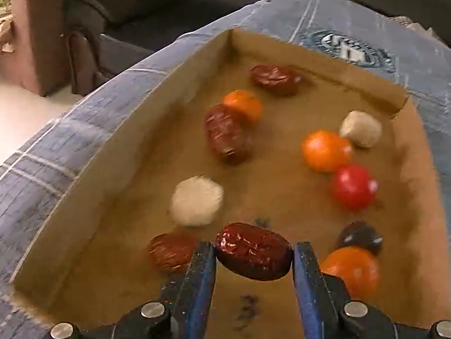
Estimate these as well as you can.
Not the length, the width: how wide is the red tomato-like fruit? 2.8 cm
whats closer to the camera the shallow cardboard tray or the red date the red date
What's the as-the-crow-flies distance from the red tomato-like fruit at (x=352, y=186) to the red date at (x=253, y=251)? 10.2 cm
